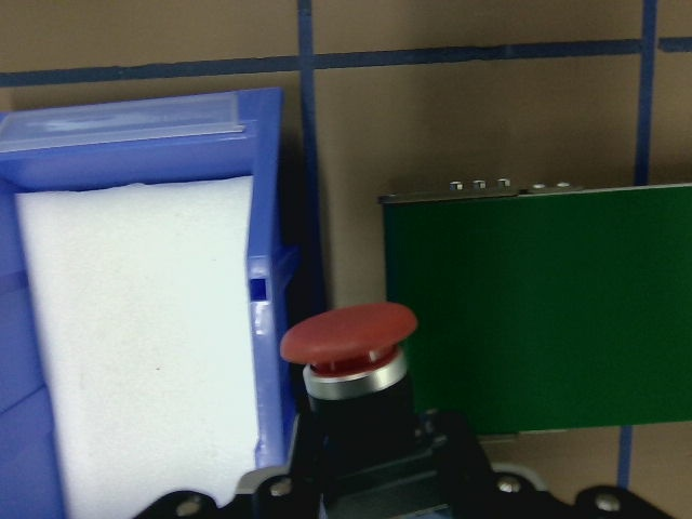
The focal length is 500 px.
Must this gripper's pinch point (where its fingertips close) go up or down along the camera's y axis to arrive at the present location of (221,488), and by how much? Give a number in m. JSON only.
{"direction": "down", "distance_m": 0.109}

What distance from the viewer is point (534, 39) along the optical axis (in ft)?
1.147

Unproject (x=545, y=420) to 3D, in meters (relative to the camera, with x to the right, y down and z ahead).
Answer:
(0.126, 0.101, 0.320)

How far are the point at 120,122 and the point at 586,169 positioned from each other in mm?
317

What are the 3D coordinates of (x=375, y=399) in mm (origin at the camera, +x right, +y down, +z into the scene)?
(7, 36, 132)

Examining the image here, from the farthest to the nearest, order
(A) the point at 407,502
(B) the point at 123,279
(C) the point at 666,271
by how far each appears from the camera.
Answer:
1. (B) the point at 123,279
2. (C) the point at 666,271
3. (A) the point at 407,502

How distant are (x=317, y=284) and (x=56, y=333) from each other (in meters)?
0.185

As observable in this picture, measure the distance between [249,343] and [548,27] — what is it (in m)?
0.304

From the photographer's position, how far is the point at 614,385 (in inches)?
12.49

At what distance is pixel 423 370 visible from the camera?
31.5 centimetres

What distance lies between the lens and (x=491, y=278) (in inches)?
12.08

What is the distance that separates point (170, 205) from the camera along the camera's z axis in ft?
1.111

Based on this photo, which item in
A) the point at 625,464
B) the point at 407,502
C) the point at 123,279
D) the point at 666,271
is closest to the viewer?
the point at 407,502

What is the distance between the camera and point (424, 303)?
309mm

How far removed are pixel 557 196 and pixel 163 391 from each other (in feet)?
0.964

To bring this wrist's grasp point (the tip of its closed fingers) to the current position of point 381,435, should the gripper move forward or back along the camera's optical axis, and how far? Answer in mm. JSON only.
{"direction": "back", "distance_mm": 26}

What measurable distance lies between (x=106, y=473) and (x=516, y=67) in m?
0.415

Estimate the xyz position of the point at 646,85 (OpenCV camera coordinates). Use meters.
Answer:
(0.211, -0.125, 0.354)

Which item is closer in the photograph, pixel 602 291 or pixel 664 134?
pixel 602 291

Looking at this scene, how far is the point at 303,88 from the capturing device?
1.164ft

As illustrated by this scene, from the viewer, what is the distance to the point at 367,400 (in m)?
0.132

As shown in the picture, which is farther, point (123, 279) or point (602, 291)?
point (123, 279)

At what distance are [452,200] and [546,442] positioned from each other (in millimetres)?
226

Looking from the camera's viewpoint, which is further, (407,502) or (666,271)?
(666,271)

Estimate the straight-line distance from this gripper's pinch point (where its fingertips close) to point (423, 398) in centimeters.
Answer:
16.4

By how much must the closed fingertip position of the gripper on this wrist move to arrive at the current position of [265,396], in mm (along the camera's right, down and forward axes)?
(-53, 9, 85)

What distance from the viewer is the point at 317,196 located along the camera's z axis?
36.6 centimetres
